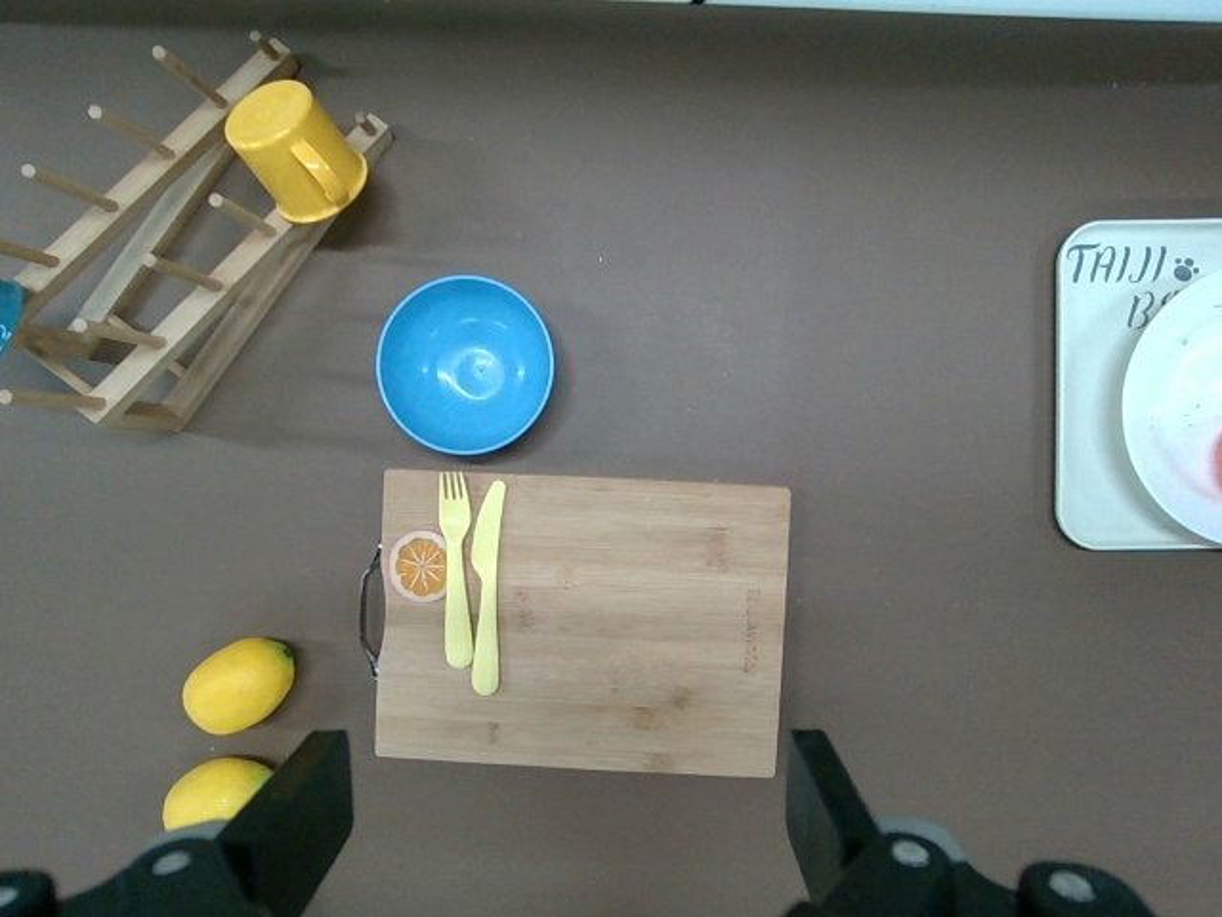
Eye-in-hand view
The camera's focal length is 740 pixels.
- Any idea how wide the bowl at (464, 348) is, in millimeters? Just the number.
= 134
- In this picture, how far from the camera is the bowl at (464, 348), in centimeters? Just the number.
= 58.7
